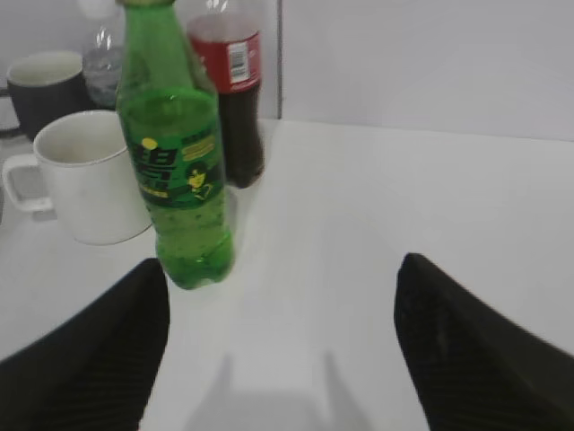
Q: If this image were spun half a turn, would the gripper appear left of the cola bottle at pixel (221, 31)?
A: yes
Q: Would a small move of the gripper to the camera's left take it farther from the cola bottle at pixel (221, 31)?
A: no
